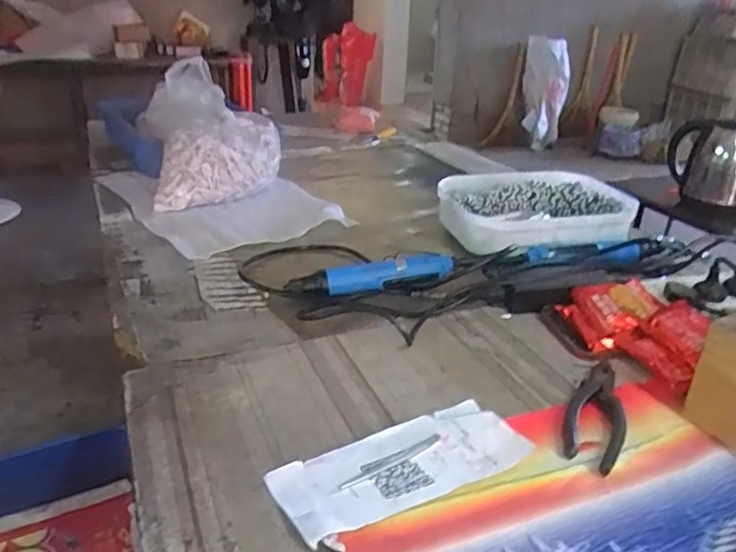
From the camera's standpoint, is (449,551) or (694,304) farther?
(694,304)

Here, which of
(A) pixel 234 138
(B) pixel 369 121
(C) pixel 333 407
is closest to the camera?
(C) pixel 333 407

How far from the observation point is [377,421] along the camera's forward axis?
0.53m

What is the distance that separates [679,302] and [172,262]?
63.7 centimetres

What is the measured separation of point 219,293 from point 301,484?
34.7 cm

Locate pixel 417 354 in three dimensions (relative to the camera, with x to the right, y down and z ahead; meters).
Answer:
(0.053, 0.084, 0.637)

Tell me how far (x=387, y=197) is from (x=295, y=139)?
428 mm

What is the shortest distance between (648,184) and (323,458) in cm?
157.8

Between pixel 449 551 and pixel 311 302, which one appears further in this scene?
pixel 311 302

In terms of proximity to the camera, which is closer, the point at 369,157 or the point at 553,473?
the point at 553,473

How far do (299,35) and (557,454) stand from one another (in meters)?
2.54

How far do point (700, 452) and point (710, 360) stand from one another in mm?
80

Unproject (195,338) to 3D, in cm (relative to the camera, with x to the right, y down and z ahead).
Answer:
(-18.5, 6.7, 64.3)

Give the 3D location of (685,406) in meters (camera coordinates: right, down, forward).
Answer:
(0.299, 0.124, 0.566)

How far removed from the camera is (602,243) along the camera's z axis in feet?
2.74

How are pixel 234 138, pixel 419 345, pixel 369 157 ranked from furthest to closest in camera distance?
1. pixel 369 157
2. pixel 234 138
3. pixel 419 345

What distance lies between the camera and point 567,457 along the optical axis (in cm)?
50.0

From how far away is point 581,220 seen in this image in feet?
2.83

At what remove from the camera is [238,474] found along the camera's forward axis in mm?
468

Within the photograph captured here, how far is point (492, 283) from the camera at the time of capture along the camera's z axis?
0.73 meters

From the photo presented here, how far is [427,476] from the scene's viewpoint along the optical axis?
18.68 inches

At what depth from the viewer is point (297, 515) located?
1.403 feet

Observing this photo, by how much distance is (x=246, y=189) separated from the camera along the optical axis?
1.05 m
